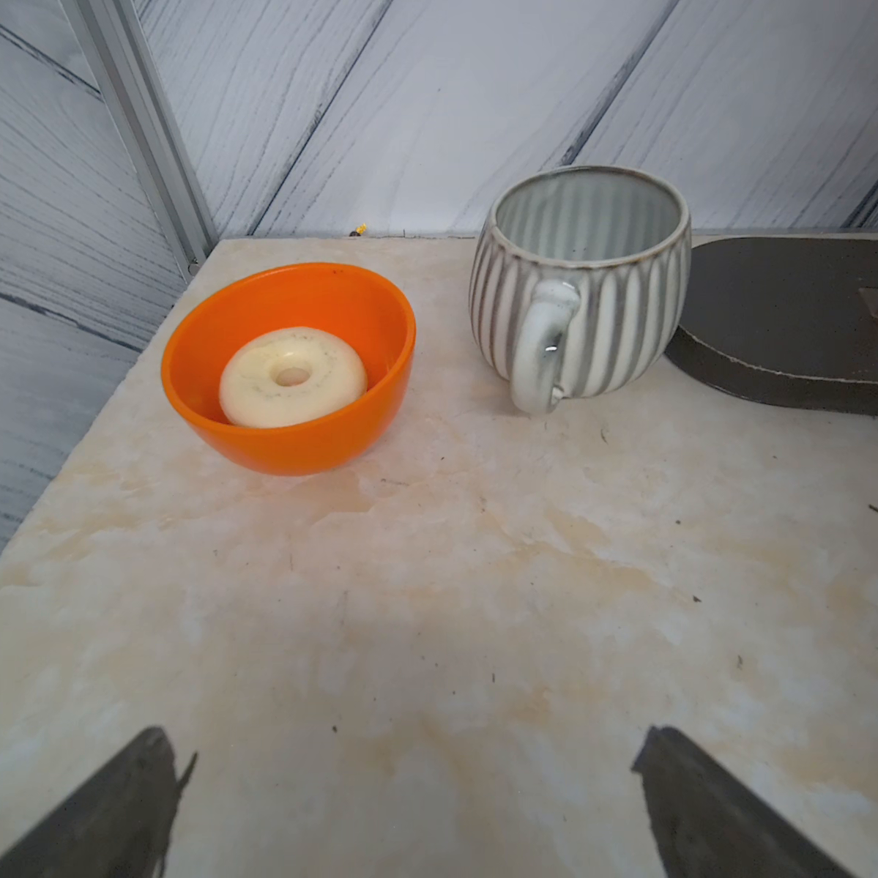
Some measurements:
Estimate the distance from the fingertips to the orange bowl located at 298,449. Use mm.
123 millimetres
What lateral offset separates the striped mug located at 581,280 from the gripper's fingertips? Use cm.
7.3 centimetres to the right
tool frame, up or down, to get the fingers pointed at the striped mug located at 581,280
up
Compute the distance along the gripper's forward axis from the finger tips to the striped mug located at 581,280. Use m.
0.140 metres
